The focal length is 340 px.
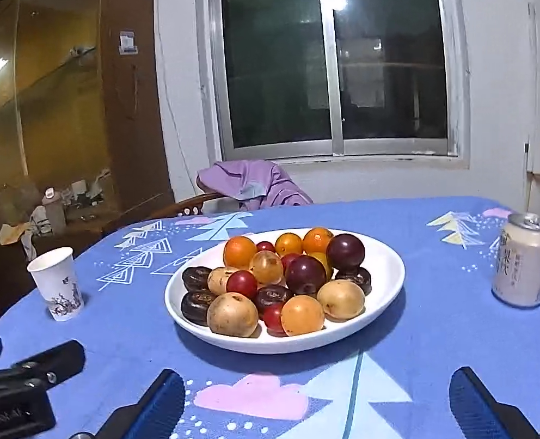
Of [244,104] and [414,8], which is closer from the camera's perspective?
[414,8]

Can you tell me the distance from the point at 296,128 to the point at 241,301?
55.18 inches

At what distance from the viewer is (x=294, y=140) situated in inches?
63.03

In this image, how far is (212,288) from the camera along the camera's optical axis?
1.117ft

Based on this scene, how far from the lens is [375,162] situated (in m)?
1.40

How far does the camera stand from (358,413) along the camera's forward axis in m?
0.20

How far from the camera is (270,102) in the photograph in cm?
157.2

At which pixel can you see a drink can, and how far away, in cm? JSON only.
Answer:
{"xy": [522, 259], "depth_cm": 25.8}

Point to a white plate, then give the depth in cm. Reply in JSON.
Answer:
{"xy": [383, 263], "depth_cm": 35.5}

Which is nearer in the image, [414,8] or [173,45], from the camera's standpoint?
[414,8]

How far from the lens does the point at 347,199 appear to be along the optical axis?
4.866ft

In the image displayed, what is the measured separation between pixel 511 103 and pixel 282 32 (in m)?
1.08

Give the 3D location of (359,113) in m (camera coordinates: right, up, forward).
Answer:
(0.393, 0.499, 1.457)

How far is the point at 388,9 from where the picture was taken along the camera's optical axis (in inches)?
50.02

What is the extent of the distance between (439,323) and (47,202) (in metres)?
1.48

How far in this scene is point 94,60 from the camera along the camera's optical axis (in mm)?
1095

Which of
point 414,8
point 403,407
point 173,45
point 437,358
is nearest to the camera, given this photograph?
point 403,407

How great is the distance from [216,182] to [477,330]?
113.7 cm

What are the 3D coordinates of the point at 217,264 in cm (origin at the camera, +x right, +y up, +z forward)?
(-6.9, -5.7, 43.3)

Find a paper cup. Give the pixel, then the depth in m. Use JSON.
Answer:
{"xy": [56, 284], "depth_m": 0.372}
